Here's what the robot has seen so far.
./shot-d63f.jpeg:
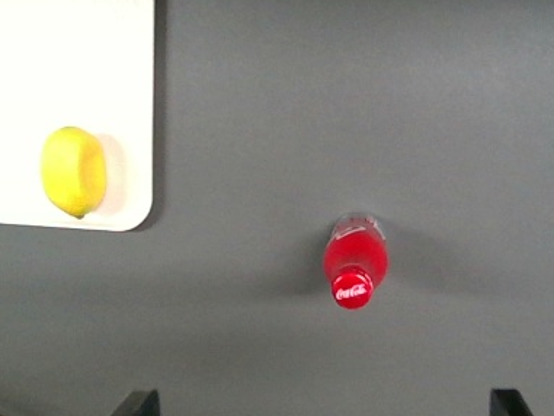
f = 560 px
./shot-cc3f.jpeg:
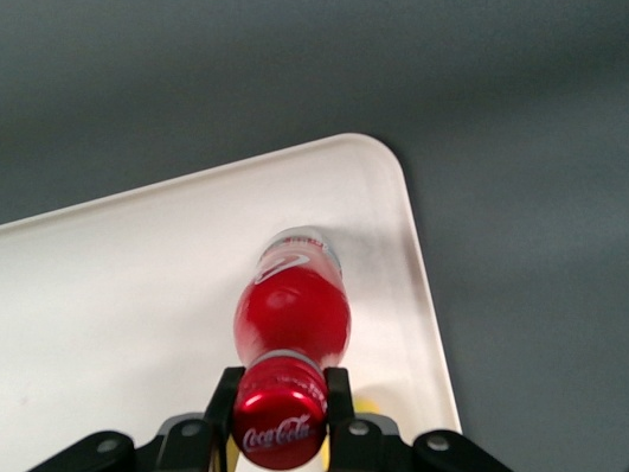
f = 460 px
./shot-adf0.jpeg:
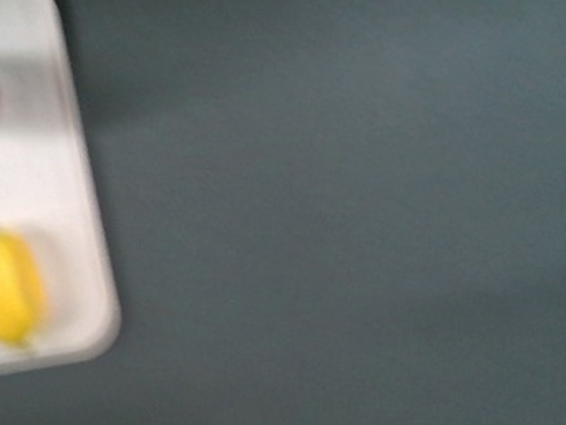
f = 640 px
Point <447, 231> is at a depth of 19.1 in.
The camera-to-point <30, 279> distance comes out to 16.4 in.
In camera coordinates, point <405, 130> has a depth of 18.5 in.
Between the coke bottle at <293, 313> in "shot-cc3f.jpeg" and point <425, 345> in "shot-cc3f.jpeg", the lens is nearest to the coke bottle at <293, 313> in "shot-cc3f.jpeg".
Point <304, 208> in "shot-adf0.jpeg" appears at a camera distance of 18.3 in.
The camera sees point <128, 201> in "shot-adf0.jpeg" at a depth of 17.4 in.
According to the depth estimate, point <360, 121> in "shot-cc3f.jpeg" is 11.8 in from the camera.
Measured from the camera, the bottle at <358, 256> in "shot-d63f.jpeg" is 16.2 in away.
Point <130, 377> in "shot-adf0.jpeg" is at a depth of 18.0 in.
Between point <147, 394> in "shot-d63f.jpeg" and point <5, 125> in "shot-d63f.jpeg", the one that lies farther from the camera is point <5, 125> in "shot-d63f.jpeg".
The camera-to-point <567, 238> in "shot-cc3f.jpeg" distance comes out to 11.8 in.
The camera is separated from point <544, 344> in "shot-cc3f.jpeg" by 12.1 in.
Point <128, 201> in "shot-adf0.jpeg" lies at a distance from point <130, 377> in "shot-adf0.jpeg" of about 5.1 in.
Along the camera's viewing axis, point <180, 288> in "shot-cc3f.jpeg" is 12.4 in out.
